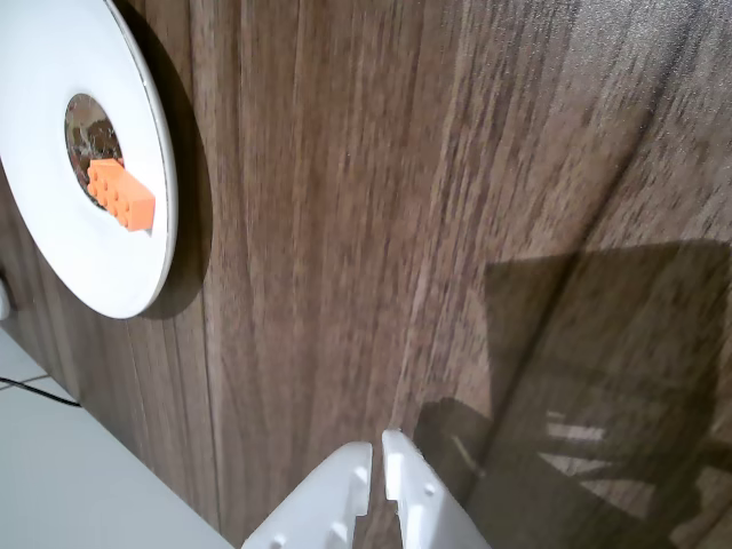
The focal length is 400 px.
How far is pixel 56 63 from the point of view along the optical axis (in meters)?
0.196

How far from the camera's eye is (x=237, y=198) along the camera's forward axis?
16.8 centimetres

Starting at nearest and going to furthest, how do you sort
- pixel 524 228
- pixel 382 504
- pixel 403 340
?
pixel 524 228
pixel 403 340
pixel 382 504

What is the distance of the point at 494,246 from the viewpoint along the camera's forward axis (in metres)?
0.112

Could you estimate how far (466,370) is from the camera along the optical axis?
0.129 meters

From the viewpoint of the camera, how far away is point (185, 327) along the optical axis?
0.746ft

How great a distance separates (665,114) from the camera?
0.082 metres

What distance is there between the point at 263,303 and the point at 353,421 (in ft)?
0.214

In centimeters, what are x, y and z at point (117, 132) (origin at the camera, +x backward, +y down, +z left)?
(-19.1, -8.0, 10.4)

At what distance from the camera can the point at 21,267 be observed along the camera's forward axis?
0.379m

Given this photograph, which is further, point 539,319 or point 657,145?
point 539,319

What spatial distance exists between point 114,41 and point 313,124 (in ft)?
0.323

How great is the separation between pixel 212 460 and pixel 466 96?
0.251m

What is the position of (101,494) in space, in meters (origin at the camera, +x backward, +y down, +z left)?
(-0.342, 0.167, 0.200)

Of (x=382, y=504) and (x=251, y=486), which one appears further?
(x=251, y=486)

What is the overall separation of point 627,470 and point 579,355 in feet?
0.116

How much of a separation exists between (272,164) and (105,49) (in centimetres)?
9.5

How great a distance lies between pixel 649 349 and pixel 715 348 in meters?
0.013

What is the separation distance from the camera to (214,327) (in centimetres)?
20.9

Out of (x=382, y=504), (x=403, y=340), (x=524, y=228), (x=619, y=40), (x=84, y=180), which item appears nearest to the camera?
(x=619, y=40)

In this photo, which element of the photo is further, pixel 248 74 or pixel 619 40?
pixel 248 74

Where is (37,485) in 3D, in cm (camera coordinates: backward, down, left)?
(-35.1, 16.4, 26.3)

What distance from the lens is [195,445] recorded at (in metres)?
0.269
